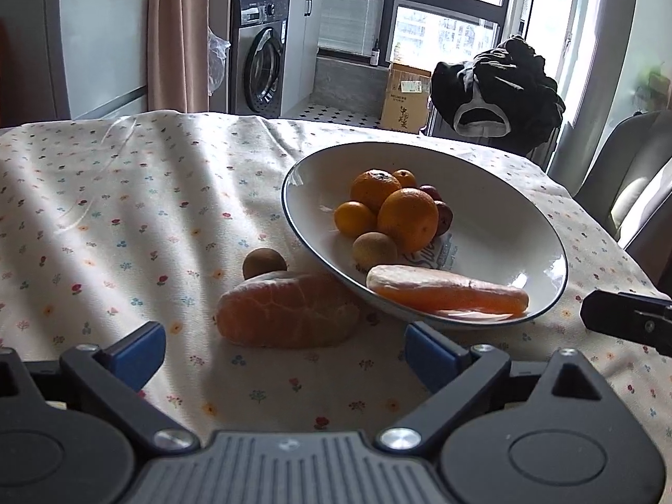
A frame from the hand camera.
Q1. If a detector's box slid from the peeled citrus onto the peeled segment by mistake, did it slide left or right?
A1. Right.

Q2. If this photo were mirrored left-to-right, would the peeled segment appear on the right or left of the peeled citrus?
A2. Left.

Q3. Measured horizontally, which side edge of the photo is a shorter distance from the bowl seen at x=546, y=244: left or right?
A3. Right.

